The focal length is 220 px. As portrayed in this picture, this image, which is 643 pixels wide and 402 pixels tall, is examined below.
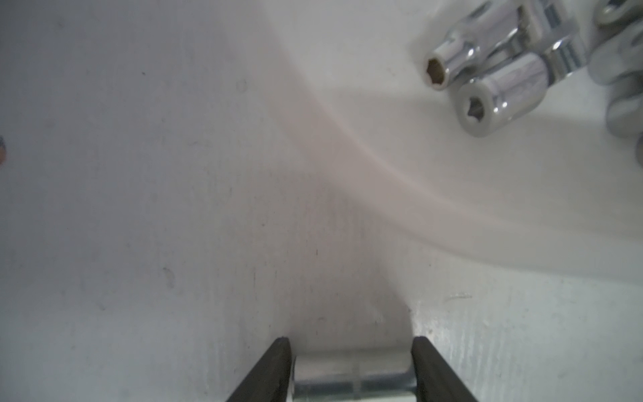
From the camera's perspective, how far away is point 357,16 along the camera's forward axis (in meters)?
0.086

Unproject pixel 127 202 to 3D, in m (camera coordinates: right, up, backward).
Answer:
(-0.083, 0.003, -0.090)

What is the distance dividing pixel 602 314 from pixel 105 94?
0.225 meters

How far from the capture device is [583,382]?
10.2cm

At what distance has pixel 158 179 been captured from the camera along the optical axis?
90 mm

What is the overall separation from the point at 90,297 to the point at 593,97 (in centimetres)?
22.1

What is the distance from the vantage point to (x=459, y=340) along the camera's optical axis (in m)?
0.098

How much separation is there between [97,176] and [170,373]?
8.1 cm

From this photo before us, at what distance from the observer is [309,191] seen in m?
0.092

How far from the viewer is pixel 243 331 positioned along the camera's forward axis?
9.4 cm

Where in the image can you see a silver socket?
(351,369)

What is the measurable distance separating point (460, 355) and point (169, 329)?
12.5 centimetres

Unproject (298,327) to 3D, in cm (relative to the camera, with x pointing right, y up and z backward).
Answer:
(-1.6, -4.6, -9.5)

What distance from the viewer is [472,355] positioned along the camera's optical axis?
0.325 feet

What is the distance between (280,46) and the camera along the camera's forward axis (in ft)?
0.285
